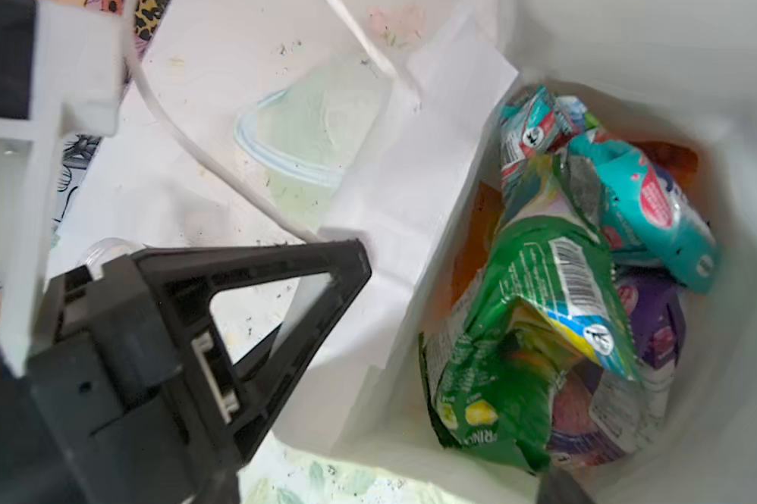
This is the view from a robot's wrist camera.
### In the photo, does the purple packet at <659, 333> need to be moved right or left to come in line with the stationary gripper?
left

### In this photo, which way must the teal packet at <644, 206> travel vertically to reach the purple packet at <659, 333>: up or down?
down

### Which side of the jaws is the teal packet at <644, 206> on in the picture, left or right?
right

